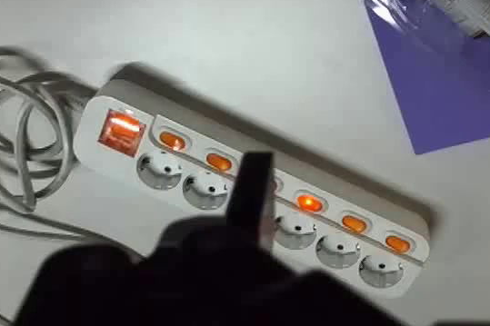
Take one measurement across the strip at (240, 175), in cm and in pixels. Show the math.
Physical size ≈ 31.5 cm
Opposite edges: (88, 102), (426, 265)
Apparent size = √((426 - 88)² + (265 - 102)²) = 375 px
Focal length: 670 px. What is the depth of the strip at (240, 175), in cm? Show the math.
Distance = focal length · physical size / apparent size = 670 · 31.5 / 375 = 56.3 cm
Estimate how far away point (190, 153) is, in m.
0.56
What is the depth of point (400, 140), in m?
0.57
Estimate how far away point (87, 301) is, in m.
0.10
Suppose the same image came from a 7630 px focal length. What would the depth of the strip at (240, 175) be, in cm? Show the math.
Distance = focal length · physical size / apparent size = 7630 · 31.5 / 375 = 640.9 cm
